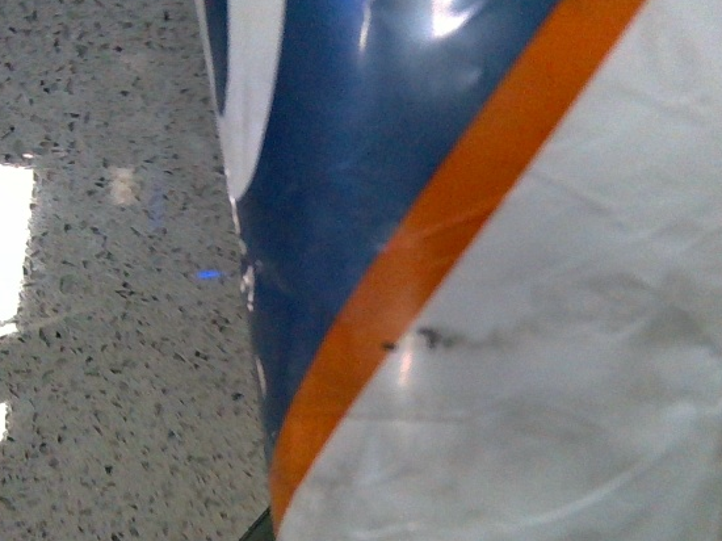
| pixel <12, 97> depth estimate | 12.4 cm. |
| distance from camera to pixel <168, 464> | 14.0 cm. |
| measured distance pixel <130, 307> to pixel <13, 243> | 3.1 cm. |
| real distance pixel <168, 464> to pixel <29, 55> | 10.6 cm. |
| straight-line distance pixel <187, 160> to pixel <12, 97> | 4.1 cm. |
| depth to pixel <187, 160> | 13.0 cm. |
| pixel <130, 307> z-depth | 13.3 cm. |
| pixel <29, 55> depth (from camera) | 12.3 cm. |
